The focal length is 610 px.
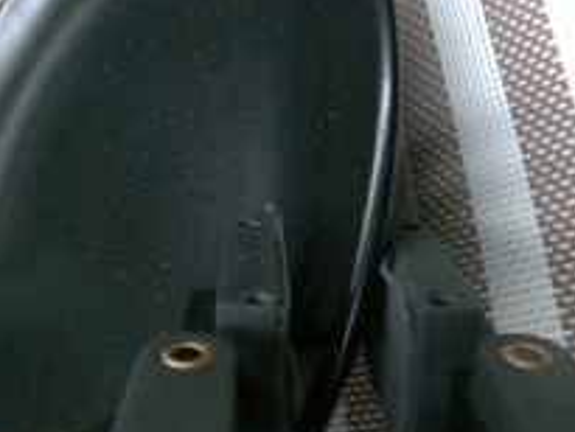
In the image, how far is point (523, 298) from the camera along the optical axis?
0.112 metres

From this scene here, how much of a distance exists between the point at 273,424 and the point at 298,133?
63mm

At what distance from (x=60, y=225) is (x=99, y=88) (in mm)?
46

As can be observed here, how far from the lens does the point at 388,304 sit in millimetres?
80

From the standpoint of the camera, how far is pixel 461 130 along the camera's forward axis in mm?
128

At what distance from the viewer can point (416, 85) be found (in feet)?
0.450

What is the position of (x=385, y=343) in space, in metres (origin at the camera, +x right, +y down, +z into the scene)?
(0.013, 0.017, 0.081)

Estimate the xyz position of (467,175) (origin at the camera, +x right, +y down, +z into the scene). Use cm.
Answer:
(3.6, -0.8, 12.5)

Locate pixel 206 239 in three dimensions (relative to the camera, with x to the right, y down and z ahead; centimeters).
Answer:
(-2.0, 0.6, 14.9)

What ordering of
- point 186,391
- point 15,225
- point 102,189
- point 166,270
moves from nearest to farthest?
point 186,391 → point 166,270 → point 102,189 → point 15,225

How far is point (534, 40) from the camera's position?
0.405 ft

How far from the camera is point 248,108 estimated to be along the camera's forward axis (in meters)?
0.147

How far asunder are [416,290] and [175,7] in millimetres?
134

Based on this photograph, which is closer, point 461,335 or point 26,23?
point 461,335

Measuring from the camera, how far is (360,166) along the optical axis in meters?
0.085

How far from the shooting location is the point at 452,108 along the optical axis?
0.130 meters

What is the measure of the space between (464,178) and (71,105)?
13.8 cm

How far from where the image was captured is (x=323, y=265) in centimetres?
8.8

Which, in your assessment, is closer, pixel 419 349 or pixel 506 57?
pixel 419 349

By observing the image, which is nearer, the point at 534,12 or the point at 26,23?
the point at 534,12

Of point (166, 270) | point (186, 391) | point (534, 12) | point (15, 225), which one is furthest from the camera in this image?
point (15, 225)

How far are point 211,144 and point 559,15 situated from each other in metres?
0.085

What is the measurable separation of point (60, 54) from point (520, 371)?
0.195 m
